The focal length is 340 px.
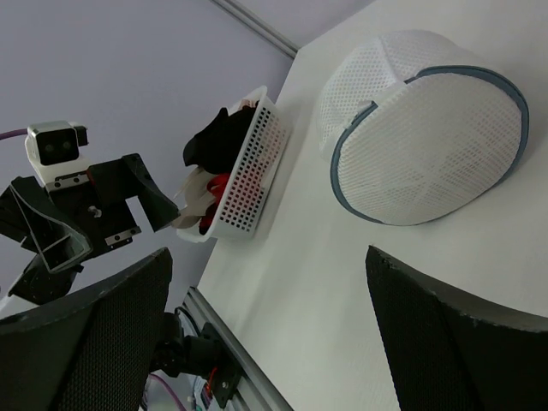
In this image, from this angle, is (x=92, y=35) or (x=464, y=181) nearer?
(x=464, y=181)

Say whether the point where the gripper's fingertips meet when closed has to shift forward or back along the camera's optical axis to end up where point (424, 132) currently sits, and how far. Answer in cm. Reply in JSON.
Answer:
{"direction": "forward", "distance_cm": 10.1}

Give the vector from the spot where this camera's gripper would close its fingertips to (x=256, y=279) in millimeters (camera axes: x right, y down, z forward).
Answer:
(-28, 114, 467)

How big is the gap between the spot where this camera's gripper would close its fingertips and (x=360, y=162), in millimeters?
153

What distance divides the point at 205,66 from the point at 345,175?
2.341 feet

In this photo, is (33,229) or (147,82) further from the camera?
(147,82)

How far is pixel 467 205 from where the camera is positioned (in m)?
0.322

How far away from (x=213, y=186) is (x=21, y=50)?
0.500 m

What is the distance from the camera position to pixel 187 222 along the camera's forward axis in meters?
0.704

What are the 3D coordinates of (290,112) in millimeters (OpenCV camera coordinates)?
(43, -222, 791)

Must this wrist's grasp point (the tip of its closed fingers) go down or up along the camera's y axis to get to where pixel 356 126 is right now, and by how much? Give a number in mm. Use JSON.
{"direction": "up", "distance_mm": 83}

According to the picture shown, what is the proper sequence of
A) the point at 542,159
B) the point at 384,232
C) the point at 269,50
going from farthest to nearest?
the point at 269,50, the point at 384,232, the point at 542,159

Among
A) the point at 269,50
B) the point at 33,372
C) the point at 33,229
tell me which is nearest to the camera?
the point at 33,372

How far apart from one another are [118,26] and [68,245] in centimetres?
66.3

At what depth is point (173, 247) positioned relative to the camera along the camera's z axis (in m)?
0.874

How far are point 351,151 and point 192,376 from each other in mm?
607

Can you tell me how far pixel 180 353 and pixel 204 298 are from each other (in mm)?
264

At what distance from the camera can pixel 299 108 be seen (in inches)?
29.93

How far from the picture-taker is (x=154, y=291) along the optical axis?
12.2 centimetres

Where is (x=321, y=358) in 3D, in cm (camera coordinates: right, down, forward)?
(5.9, 18.4, 40.4)

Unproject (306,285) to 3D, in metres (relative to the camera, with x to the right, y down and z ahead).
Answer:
(0.050, 0.114, 0.483)

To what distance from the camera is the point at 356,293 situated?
15.66 inches

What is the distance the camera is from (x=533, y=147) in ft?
0.950

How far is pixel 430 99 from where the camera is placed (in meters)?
0.240

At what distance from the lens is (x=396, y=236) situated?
14.93 inches

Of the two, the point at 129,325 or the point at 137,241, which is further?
the point at 137,241

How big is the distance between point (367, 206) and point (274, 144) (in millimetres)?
428
